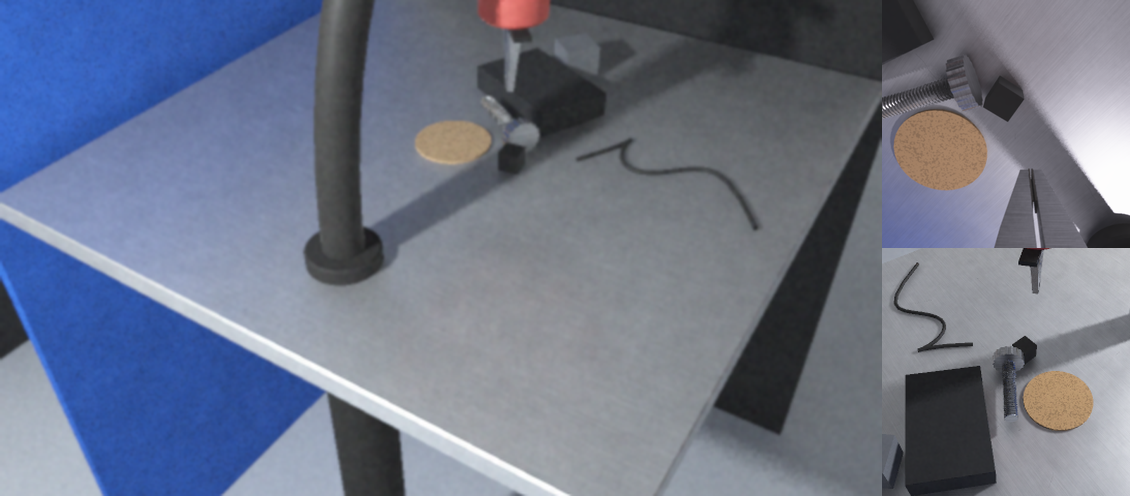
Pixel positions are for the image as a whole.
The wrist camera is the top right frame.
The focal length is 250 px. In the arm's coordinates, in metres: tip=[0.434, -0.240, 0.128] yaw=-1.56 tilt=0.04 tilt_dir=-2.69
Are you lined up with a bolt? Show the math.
Bolt: at (939, 91)
Where the gripper would land: (1020, 101)
Gap right in the image ≈ -0.072 m
Gap up in the image ≈ 0.022 m
Image right, in the arm's axes = (cos(yaw), sin(yaw)) = (cos(-1.56), sin(-1.56)) = (0.011, -1.000)
Image up, in the arm's axes = (-sin(yaw), cos(yaw)) = (1.000, 0.011)
Move = gap right × image right + gap up × image up = -0.072 × (0.011, -1.000) + 0.022 × (1.000, 0.011) = (0.021, 0.072) m
Goal = tip + move = (0.434, -0.240) + (0.021, 0.072) = (0.455, -0.168) m
Distance to move = √(0.021² + 0.072²) = 0.075 m
Lined up (within 0.02 m)? 0.075 ≥ 0.02, so no
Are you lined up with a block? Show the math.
Block: at (1004, 99)
Where the gripper would land: (1020, 101)
Gap right in the image ≈ -0.016 m
Gap up in the image ≈ 0.012 m
Image right, in the arm's axes = (cos(yaw), sin(yaw)) = (cos(-1.56), sin(-1.56)) = (0.011, -1.000)
Image up, in the arm's axes = (-sin(yaw), cos(yaw)) = (1.000, 0.011)
Move = gap right × image right + gap up × image up = -0.016 × (0.011, -1.000) + 0.012 × (1.000, 0.011) = (0.012, 0.016) m
Goal = tip + move = (0.434, -0.240) + (0.012, 0.016) = (0.446, -0.224) m
Distance to move = √(0.012² + 0.016²) = 0.02000 m
Lined up (within 0.02 m)? 0.02000 ≥ 0.02, so no
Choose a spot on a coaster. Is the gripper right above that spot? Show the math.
Coaster: at (940, 149)
Where the gripper would land: (1020, 101)
Gap right in the image ≈ -0.088 m
Gap up in the image ≈ -0.054 m
Image right, in the arm's axes = (cos(yaw), sin(yaw)) = (cos(-1.56), sin(-1.56)) = (0.011, -1.000)
Image up, in the arm's axes = (-sin(yaw), cos(yaw)) = (1.000, 0.011)
Move = gap right × image right + gap up × image up = -0.088 × (0.011, -1.000) + (-0.054) × (1.000, 0.011) = (-0.055, 0.087) m
Goal = tip + move = (0.434, -0.240) + (-0.055, 0.087) = (0.379, -0.153) m
Distance to move = √((-0.055)² + 0.087²) = 0.103 m
Lined up (within 0.02 m)? 0.103 ≥ 0.02, so no
